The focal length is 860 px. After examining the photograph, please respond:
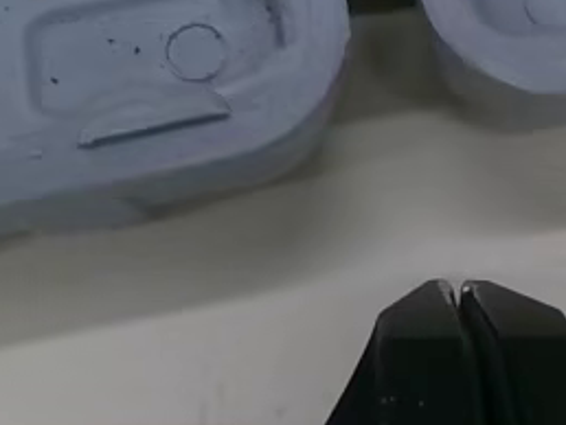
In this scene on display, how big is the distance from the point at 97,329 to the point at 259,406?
0.022 metres

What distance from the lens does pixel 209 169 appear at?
3.61 inches

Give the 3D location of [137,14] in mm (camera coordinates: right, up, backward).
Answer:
(-18, 24, -108)

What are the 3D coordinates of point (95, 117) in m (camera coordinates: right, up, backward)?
(-0.019, 0.010, -0.092)

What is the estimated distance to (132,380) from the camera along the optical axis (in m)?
0.107

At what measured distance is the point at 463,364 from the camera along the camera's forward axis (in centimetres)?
7.2

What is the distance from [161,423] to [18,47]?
4.9 cm

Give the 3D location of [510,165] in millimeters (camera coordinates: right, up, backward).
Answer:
(29, 6, -108)

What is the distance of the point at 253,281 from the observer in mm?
108

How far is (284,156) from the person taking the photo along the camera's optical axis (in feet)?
0.311

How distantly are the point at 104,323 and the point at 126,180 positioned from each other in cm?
2.5

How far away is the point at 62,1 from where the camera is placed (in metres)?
0.110

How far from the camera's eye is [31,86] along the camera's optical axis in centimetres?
10.8

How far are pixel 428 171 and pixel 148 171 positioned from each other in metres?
0.037

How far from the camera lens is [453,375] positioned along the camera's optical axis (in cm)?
7.1

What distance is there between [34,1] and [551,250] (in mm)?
71

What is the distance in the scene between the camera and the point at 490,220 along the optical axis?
0.107 m
